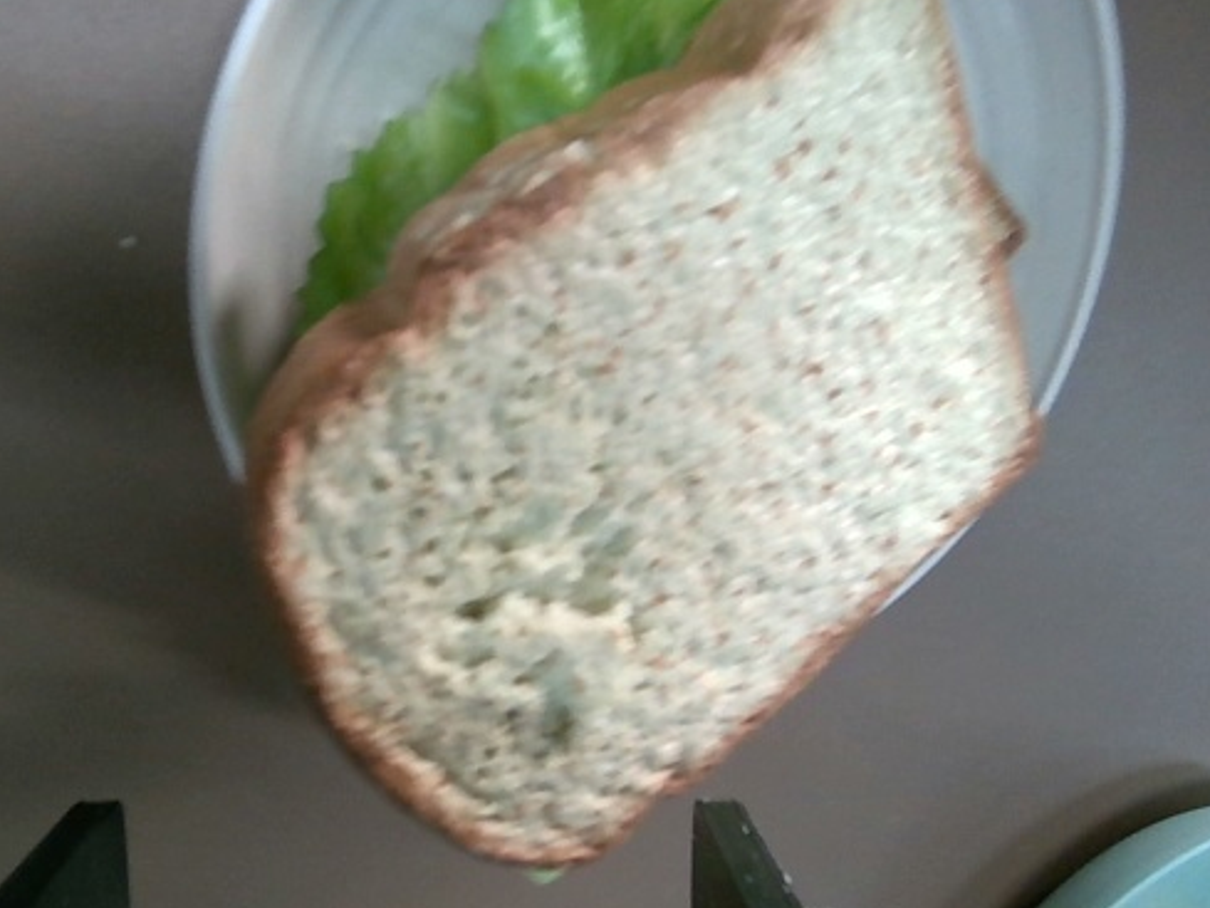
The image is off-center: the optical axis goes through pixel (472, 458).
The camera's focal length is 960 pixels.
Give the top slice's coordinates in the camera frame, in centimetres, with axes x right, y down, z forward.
(2.9, -0.5, 14.3)

